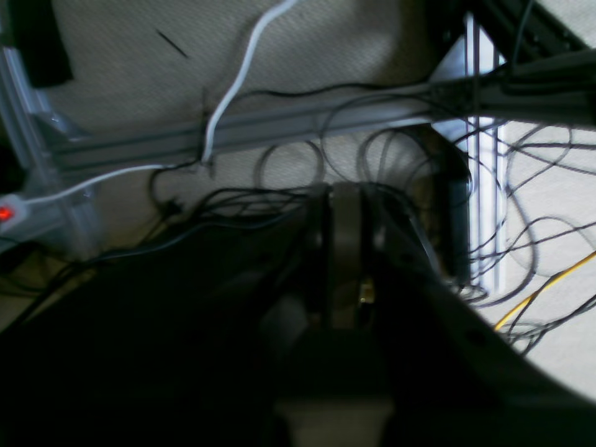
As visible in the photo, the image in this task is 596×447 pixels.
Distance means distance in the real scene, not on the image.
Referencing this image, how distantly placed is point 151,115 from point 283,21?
0.307 metres

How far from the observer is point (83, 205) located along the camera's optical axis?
0.754 metres

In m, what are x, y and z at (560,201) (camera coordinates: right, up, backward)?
(0.545, 0.046, -0.638)

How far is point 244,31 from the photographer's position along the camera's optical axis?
602mm

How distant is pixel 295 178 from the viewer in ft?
2.269

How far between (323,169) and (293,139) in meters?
0.088

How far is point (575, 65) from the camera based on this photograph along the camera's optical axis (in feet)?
0.791

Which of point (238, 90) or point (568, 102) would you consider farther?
point (238, 90)

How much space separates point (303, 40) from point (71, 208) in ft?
1.836

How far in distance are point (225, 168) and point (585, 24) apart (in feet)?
2.370

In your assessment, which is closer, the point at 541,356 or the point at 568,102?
the point at 568,102

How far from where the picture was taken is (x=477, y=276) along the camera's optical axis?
67.9cm

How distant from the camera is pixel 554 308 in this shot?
2.377ft

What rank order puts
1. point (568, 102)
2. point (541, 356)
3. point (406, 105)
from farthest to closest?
point (541, 356), point (406, 105), point (568, 102)

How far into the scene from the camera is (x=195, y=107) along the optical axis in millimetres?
665

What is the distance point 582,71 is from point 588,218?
1.895 feet

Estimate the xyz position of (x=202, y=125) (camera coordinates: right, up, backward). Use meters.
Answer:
(-0.173, 0.179, -0.646)

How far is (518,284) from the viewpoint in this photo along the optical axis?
710mm

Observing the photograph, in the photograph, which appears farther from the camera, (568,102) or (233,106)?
(233,106)

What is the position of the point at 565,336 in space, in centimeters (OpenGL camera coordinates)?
(65.2, -27.6, -74.2)

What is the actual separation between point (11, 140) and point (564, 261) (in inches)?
44.96

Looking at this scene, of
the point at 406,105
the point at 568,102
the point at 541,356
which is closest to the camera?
the point at 568,102

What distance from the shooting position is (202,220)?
763mm
